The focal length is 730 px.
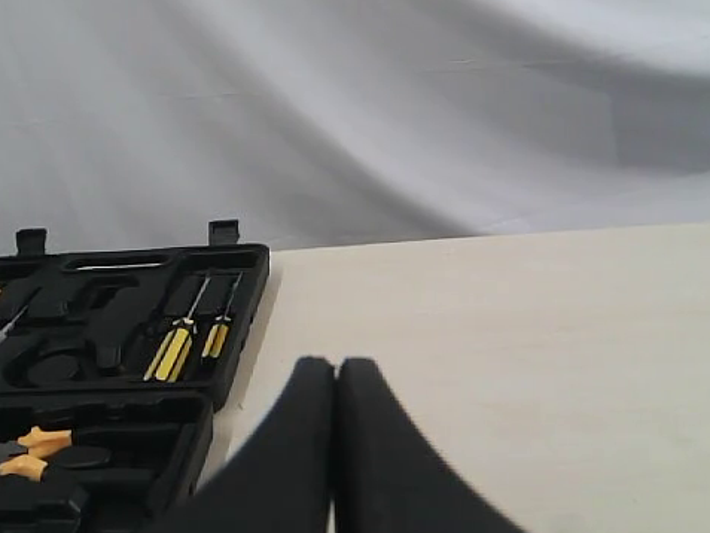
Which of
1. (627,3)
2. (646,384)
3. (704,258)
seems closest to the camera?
(646,384)

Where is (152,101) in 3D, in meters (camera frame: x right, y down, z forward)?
(-0.292, -0.237, 1.035)

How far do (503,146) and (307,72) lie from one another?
28.7 centimetres

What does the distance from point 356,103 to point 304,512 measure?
3.156ft

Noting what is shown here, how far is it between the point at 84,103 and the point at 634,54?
0.75 metres

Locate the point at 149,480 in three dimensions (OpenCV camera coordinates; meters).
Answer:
(-0.115, 0.120, 0.416)

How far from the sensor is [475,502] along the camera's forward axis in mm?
78

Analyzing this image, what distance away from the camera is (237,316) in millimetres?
573

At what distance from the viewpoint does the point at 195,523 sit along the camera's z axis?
0.227 feet

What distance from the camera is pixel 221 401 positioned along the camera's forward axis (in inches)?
19.44

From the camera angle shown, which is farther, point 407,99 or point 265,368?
point 407,99

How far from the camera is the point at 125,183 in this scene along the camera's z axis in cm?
110.0

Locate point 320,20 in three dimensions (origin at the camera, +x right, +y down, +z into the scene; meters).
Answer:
(-0.045, -0.325, 0.953)

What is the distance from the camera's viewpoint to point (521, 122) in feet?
3.25

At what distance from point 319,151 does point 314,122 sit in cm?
4.3

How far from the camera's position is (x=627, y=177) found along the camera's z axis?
1.02m

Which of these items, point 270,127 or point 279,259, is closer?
point 279,259

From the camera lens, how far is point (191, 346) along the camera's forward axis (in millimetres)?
549

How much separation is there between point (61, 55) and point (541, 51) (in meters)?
0.65

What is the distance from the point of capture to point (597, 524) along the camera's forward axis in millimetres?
392

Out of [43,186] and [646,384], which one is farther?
[43,186]

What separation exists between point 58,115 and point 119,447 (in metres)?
0.74

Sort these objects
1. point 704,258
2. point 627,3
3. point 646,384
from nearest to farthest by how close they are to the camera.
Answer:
point 646,384, point 704,258, point 627,3
